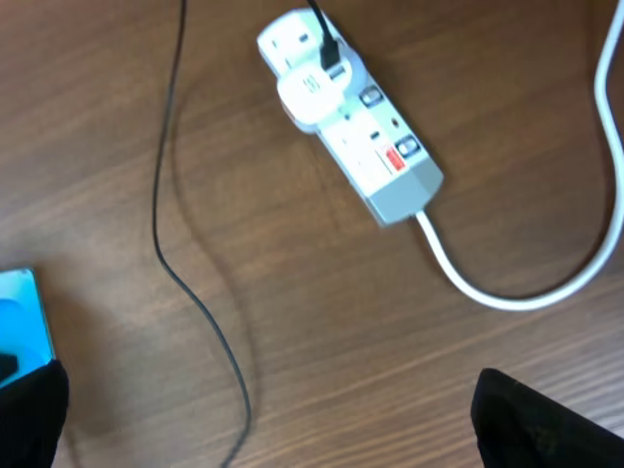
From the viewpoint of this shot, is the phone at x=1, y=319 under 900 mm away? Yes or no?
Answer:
yes
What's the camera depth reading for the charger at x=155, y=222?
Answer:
390 mm from the camera.
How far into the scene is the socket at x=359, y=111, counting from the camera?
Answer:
I'd say 369 mm.
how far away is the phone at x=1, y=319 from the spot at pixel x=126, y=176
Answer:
approx 182 mm
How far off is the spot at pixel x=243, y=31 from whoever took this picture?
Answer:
Its depth is about 407 mm.
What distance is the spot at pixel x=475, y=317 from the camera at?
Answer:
Maybe 376 mm.
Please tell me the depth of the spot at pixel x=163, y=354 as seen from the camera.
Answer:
The spot at pixel x=163, y=354 sits about 377 mm away.
